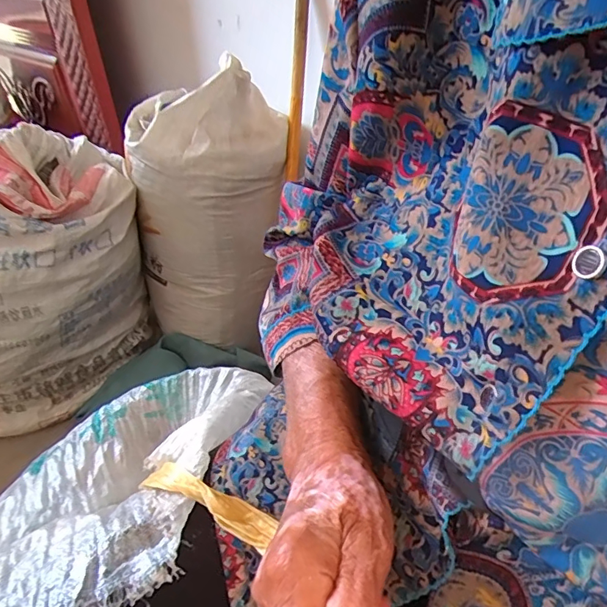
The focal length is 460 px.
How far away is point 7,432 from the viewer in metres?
0.953

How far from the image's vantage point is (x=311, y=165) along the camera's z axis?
345 millimetres

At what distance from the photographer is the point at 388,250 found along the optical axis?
0.877 feet

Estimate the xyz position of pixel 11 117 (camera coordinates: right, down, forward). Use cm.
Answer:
(-73.8, -47.0, 116.4)

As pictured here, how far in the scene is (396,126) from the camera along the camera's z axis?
0.263 metres

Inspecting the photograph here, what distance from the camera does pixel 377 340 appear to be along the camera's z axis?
24.0 cm

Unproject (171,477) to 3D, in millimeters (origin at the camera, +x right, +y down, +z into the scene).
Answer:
(-98, 129, 342)

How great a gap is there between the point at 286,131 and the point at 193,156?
0.161 metres

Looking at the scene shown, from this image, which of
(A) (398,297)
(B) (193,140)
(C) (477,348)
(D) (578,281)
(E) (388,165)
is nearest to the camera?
(D) (578,281)

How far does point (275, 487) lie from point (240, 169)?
54.4 centimetres

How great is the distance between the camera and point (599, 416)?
173 mm

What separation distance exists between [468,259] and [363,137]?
0.116m

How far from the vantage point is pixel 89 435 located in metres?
0.557

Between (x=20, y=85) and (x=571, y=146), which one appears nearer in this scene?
(x=571, y=146)

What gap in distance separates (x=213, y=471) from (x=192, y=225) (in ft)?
1.679

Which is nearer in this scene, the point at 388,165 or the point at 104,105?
the point at 388,165

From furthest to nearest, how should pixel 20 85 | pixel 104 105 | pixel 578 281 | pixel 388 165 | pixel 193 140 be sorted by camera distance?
pixel 20 85 → pixel 104 105 → pixel 193 140 → pixel 388 165 → pixel 578 281

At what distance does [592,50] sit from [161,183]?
0.660 metres

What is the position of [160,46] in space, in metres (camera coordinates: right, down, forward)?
(-0.327, -0.587, 1.053)

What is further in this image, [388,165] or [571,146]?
[388,165]

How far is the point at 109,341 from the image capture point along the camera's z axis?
924 millimetres

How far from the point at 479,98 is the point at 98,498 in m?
0.523

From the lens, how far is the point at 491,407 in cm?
18.6
